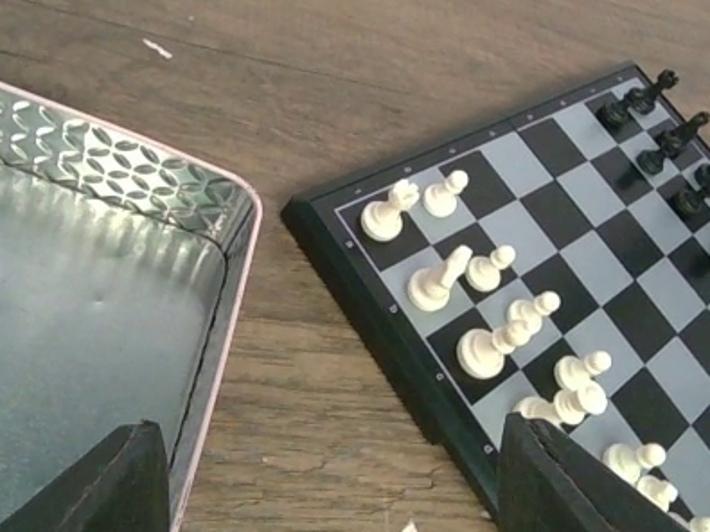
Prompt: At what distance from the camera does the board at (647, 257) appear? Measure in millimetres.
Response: The camera is separated from the board at (647, 257) by 364 millimetres.

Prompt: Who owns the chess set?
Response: I can't tell from the photo.

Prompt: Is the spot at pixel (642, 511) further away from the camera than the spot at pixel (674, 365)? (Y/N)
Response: N

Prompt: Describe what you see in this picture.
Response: A chessboard with white and black pieces sits on a brown wood-grain surface, partly cut off at the right. To its left is an open metal tray with a shiny inside and a pinkish rim. Two dark gripper fingers show at the bottom of the view.

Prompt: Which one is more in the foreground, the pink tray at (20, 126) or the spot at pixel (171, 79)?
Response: Between the pink tray at (20, 126) and the spot at pixel (171, 79), the lens is nearest to the pink tray at (20, 126).

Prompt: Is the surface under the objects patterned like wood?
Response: Yes, the surface has a wood-grain look.

